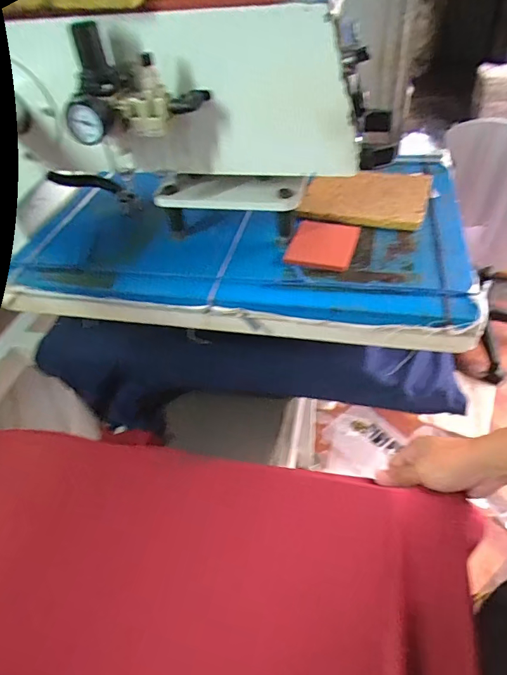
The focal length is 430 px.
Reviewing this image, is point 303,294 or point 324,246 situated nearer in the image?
point 303,294

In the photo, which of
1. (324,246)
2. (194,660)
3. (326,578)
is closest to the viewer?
(194,660)

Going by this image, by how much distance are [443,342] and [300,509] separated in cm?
23.6

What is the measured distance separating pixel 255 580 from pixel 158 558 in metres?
0.098

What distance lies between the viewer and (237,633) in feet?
1.279

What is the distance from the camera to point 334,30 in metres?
0.394

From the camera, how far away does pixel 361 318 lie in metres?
0.469

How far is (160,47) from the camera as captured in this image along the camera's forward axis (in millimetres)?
430

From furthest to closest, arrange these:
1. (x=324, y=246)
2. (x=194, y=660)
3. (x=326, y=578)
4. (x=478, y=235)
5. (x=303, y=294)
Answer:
(x=478, y=235) > (x=324, y=246) > (x=303, y=294) > (x=326, y=578) > (x=194, y=660)

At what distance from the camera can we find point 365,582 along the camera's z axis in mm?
413

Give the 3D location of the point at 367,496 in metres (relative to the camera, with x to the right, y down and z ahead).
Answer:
(0.119, 0.166, 0.445)

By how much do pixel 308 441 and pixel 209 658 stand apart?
0.937m

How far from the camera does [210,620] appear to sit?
0.394 m

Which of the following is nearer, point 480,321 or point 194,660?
point 194,660

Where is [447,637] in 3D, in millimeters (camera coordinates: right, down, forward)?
(176, 272, 387)

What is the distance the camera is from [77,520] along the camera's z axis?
1.505ft

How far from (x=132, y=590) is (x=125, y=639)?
0.039 m

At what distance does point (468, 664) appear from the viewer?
1.234 ft

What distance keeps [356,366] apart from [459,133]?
2.902ft

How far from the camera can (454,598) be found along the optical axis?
0.405 metres

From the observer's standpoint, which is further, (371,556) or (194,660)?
(371,556)

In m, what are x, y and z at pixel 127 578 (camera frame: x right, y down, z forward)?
(-0.123, 0.235, 0.416)

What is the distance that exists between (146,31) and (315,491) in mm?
496
